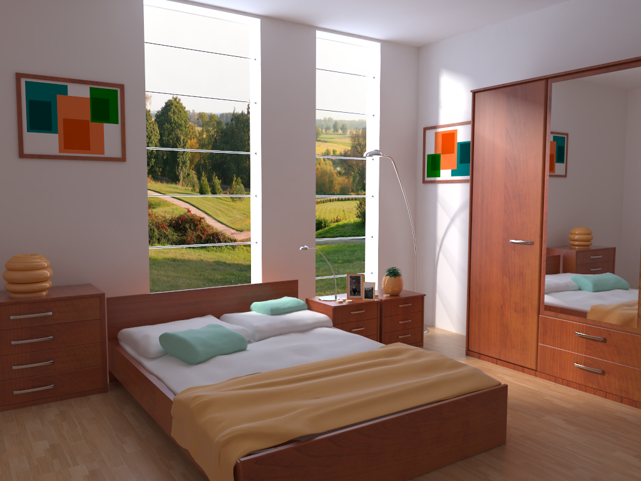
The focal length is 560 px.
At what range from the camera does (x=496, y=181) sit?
3.95m

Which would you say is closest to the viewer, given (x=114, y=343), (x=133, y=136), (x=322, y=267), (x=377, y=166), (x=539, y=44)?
(x=114, y=343)

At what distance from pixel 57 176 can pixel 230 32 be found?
341 centimetres

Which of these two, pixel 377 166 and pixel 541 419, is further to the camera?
pixel 377 166

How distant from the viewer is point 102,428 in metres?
2.89

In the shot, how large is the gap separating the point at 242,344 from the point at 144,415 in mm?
651

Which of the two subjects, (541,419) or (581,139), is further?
(581,139)

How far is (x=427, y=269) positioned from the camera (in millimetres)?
5210

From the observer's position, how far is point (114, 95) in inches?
146

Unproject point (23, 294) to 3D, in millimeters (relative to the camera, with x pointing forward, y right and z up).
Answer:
(3221, -1723, -311)

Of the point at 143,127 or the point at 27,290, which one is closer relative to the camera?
the point at 27,290

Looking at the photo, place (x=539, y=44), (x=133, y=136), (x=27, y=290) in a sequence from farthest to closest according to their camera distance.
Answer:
(x=539, y=44), (x=133, y=136), (x=27, y=290)

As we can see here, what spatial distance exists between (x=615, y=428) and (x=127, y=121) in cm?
349

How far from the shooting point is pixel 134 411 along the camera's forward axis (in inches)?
123

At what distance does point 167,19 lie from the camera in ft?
19.5

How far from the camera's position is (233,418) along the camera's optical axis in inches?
87.6

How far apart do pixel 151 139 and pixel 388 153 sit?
2.60m

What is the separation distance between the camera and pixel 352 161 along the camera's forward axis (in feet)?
22.5

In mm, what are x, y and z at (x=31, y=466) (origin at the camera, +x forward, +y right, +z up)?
(2483, -1292, -1012)

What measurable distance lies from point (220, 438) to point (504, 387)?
4.64 feet

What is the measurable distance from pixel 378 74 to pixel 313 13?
97cm

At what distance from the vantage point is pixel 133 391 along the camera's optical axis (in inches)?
121

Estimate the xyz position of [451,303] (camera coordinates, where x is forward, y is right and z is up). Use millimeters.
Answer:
(4978, 1170, -564)
